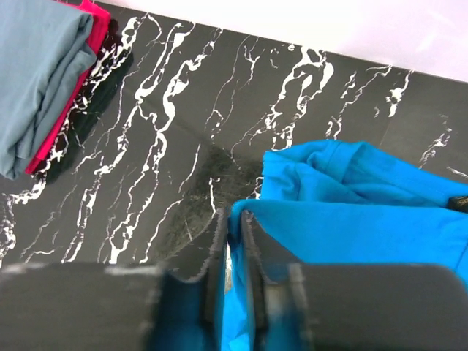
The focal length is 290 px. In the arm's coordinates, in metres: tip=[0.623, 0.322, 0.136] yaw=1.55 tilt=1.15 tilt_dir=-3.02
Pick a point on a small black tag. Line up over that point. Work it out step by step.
Small black tag: at (457, 204)
Spot straight below the gripper: (233, 215)
Offset right in the picture: about 0.138 m
Offset up in the picture: about 0.014 m
Picture right, in the arm's axes = (cos(yaw), sin(yaw)) = (cos(1.55), sin(1.55)) = (0.021, 1.000)
Picture up, in the arm's axes = (-sin(yaw), cos(yaw)) = (-1.000, 0.021)
Move = offset right * picture right + offset up * picture up = 0.138 * (0.021, 1.000) + 0.014 * (-1.000, 0.021) = (-0.011, 0.138) m
Goal = tip + move = (0.623, 0.322) + (-0.011, 0.138) = (0.612, 0.460) m
Length of the move = sqrt((-0.011)^2 + 0.138^2) = 0.138 m
Lined up before the move (within 0.02 m)? 0.138 >= 0.02, so no
